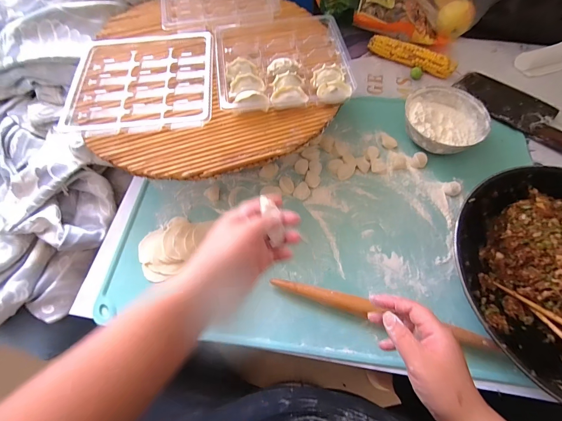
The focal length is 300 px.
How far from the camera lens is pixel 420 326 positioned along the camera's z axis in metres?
0.311

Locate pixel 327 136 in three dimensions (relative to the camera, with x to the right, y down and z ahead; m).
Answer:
(0.089, -0.142, 0.566)

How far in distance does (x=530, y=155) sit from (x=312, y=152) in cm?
40.9

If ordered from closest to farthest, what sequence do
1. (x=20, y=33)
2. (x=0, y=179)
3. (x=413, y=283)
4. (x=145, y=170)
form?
(x=145, y=170), (x=413, y=283), (x=20, y=33), (x=0, y=179)

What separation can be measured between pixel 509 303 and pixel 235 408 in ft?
1.323

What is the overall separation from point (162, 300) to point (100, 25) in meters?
0.578

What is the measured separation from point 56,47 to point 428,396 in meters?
0.787

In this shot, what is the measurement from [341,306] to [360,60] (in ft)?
1.803

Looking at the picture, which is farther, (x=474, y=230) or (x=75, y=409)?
(x=474, y=230)

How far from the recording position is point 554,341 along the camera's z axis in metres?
0.412

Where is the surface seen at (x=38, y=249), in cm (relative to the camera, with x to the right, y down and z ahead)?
(-46.5, 7.4, 58.7)

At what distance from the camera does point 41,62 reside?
22.51 inches

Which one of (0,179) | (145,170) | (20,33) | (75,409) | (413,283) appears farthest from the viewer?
(0,179)

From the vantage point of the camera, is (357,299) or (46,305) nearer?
(357,299)

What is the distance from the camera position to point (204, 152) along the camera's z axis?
1.386ft

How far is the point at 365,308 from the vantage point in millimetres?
411

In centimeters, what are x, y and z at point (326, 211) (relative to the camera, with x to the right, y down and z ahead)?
(7.7, 0.1, 50.7)

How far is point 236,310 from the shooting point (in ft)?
1.428

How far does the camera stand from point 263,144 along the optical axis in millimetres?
421

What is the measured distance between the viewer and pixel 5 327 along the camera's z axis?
22.73 inches

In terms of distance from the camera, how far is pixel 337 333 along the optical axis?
0.434 m

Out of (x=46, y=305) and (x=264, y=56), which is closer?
(x=264, y=56)

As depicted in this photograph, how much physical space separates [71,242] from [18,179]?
6.85 inches
